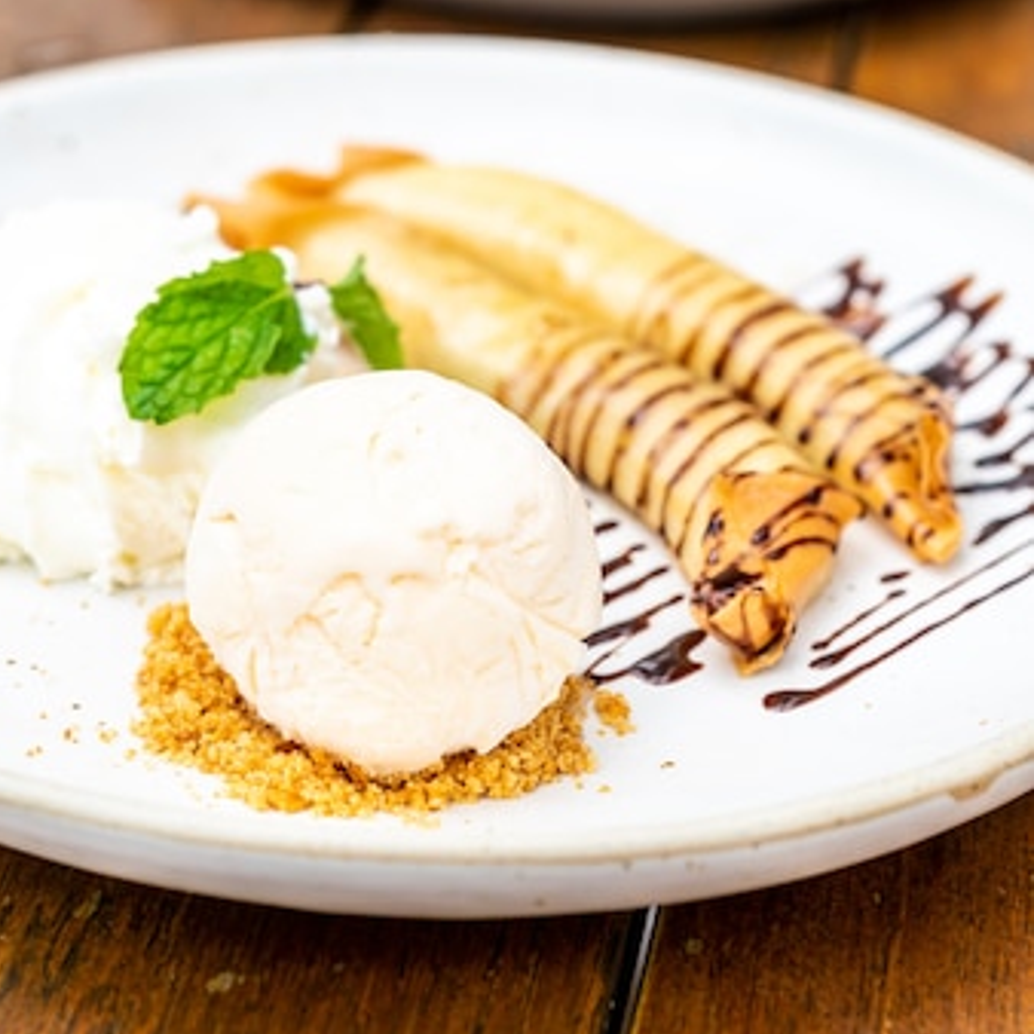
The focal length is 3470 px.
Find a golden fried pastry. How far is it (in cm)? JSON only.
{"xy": [680, 322], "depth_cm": 56.5}
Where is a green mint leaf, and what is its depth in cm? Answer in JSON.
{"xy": [212, 338], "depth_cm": 52.0}
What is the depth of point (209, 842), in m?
0.43
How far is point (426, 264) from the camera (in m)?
0.58
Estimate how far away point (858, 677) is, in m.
0.49
